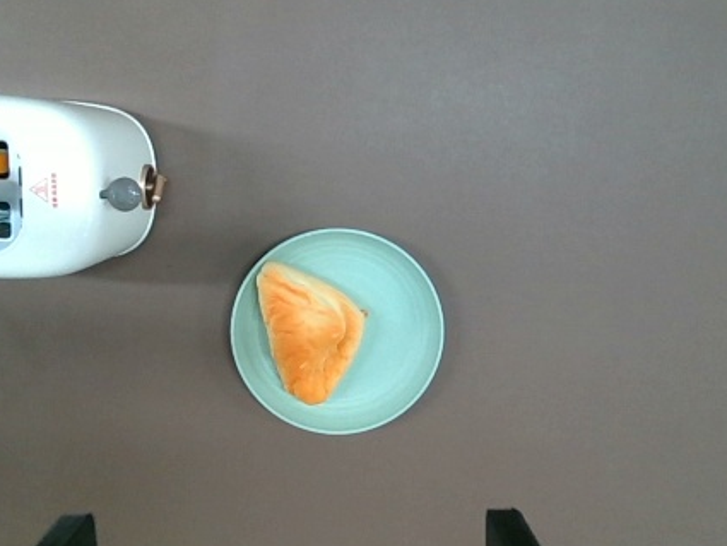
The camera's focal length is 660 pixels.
From where this photo was taken, how far away is the toaster at (65, 201)? I need it in cm.
Answer: 44.8 centimetres
From where this photo was taken, how far away is the surface at (561, 202)? I need it in cm.
Answer: 62.1 centimetres
From where this photo was taken, how far away is the surface at (594, 370)? I need it in cm.
Answer: 65.1 centimetres
